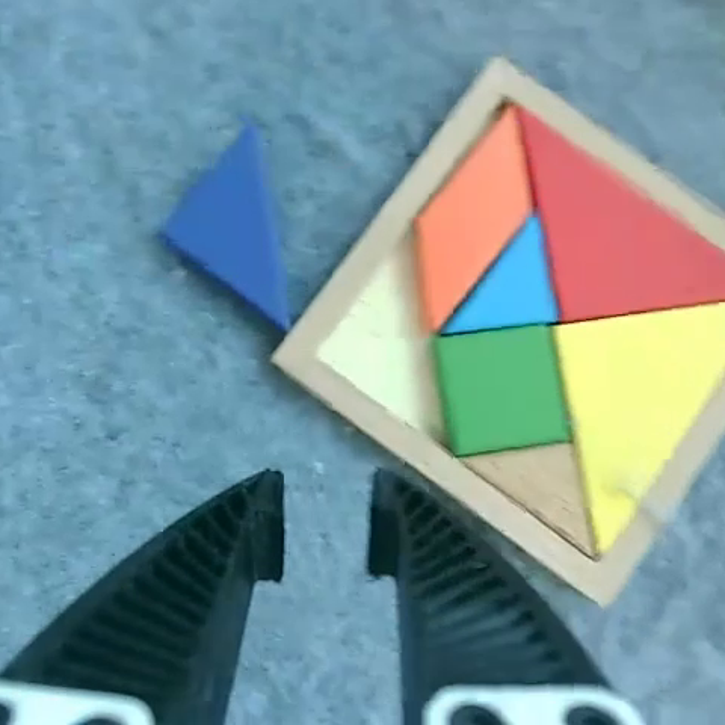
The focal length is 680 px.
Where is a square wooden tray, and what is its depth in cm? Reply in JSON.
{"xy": [396, 219], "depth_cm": 20.5}
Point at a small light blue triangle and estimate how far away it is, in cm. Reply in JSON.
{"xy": [508, 289], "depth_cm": 20.1}
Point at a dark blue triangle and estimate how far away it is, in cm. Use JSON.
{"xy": [231, 236], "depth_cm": 19.9}
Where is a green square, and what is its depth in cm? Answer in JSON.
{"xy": [500, 390], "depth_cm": 19.9}
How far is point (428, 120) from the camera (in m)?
0.21
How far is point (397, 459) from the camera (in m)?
0.20
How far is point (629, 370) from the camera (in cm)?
20.1
